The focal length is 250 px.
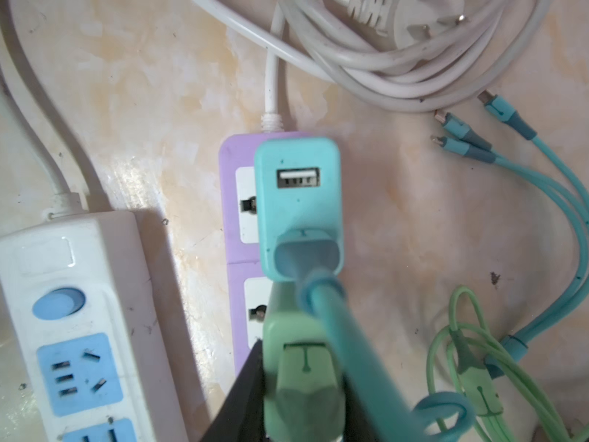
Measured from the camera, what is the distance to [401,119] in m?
0.144

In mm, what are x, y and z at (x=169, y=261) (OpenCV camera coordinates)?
(-73, 22, 150)

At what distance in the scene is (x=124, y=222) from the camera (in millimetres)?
135

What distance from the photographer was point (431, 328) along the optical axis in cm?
15.9

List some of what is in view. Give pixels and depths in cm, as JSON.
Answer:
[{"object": "teal plastic charger", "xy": [299, 207], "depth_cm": 7.2}]

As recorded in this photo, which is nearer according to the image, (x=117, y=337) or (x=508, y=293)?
(x=117, y=337)

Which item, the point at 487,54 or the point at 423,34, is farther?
the point at 487,54

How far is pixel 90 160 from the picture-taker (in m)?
0.143

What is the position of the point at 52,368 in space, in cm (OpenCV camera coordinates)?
(-11.5, 6.6, 12.6)

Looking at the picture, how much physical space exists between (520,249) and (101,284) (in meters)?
0.239

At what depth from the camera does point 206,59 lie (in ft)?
0.453

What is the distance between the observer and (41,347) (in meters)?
0.125

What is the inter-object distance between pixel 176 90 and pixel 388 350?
19.5cm

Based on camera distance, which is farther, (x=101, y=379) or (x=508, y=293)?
(x=508, y=293)

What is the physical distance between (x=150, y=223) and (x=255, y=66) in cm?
10.4

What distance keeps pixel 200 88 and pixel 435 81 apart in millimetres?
132

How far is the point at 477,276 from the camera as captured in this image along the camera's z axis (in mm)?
156

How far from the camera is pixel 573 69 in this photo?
0.142 meters
